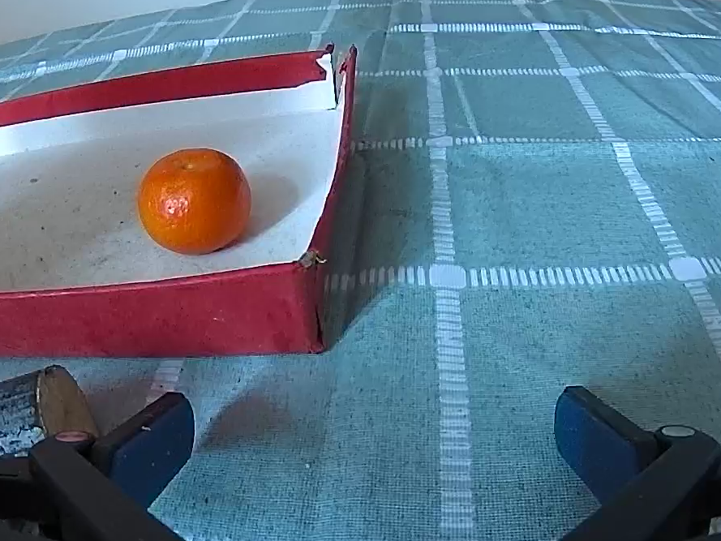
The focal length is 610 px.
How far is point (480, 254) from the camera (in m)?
0.219
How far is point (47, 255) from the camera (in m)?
0.238
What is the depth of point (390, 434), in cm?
15.8
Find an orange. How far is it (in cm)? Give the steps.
Pixel: (194, 199)
Opposite edges: (194, 148), (194, 254)
Apparent size = 254 − 148 = 106 px
Real size ≈ 4.0 cm
Distance from the camera = focal length × real size ÷ apparent size = 610 × 4.0 ÷ 106 = 23.0 cm
